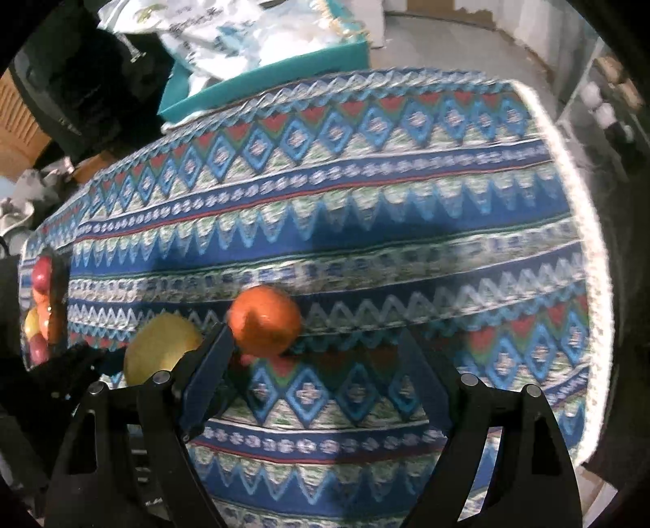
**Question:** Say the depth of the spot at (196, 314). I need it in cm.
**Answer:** It's 19.5 cm away.

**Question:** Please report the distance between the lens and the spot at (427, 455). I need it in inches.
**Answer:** About 4.8 in from the camera.

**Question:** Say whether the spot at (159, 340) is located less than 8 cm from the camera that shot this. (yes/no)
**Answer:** no

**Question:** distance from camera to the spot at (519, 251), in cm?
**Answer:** Looks like 14.0 cm.

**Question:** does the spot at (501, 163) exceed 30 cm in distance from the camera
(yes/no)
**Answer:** no

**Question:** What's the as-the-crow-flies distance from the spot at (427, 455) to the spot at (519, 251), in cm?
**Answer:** I'd say 16.2 cm.

